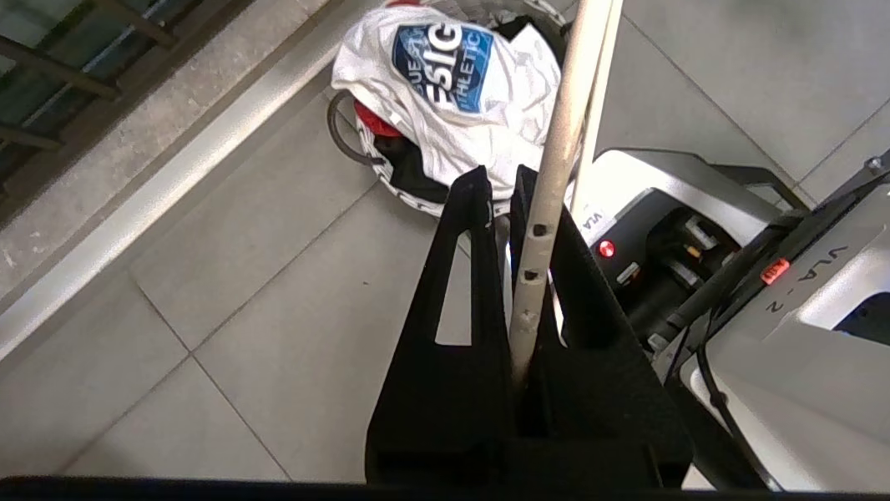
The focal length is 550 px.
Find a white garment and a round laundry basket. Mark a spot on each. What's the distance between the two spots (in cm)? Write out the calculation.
White garment: pixel (457, 84), depth ≈ 79.4 cm
Round laundry basket: pixel (487, 5), depth ≈ 91.9 cm
Gap across the image ≈ 17.1 cm
Depth gap = 91.9 - 79.4 = 12.5 cm
Total distance = sqrt(gap across the image^2 + depth gap^2) = sqrt(17.1^2 + 12.5^2) = 21.2 cm
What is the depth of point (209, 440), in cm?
122.3
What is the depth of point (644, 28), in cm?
118.6
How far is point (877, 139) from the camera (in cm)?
112.1
